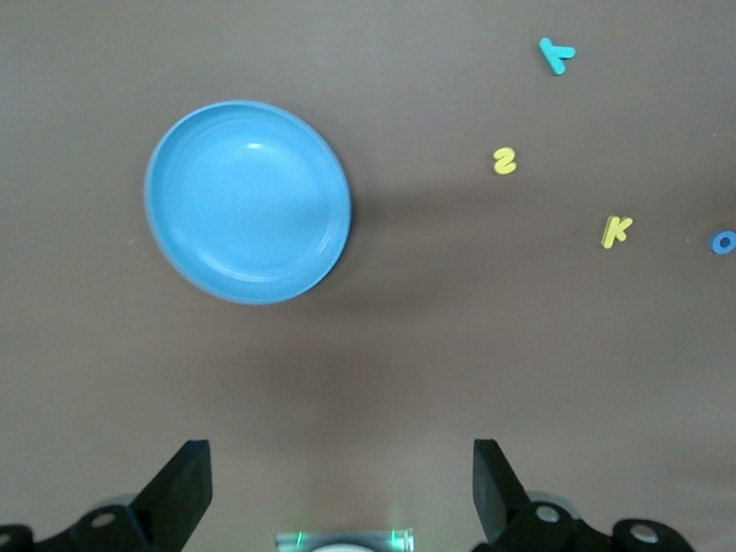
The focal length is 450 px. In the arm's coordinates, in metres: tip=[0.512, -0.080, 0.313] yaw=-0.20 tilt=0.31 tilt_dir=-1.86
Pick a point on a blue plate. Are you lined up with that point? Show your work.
Blue plate: pixel (248, 194)
Spot straight below the gripper: (368, 221)
Error right in the image ≈ -0.118 m
Error up in the image ≈ 0.031 m
Image right, in the arm's axes = (cos(yaw), sin(yaw)) = (cos(-0.20), sin(-0.20)) = (0.980, -0.199)
Image up, in the arm's axes = (-sin(yaw), cos(yaw)) = (0.199, 0.980)
Move = error right * image right + error up * image up = -0.118 * (0.980, -0.199) + 0.031 * (0.199, 0.980) = (-0.109, 0.054) m
Goal = tip + move = (0.512, -0.080) + (-0.109, 0.054) = (0.403, -0.026) m
Distance to move = sqrt((-0.109)^2 + 0.054^2) = 0.122 m
Lined up (within 0.02 m)? 0.122 >= 0.02, so no
